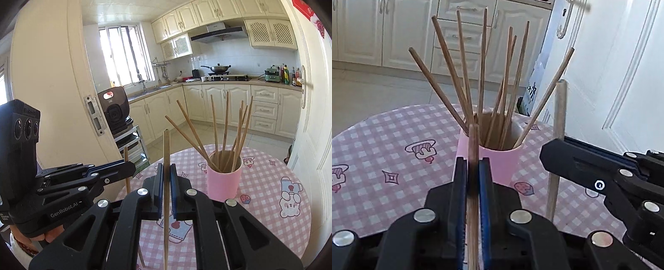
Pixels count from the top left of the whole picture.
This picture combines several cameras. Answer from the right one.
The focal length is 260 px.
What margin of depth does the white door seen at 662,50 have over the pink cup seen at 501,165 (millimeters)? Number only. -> 180
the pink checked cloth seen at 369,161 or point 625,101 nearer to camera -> pink checked cloth seen at 369,161
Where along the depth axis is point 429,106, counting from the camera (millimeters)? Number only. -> 517
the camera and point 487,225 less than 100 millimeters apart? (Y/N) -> Y
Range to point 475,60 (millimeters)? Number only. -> 1934
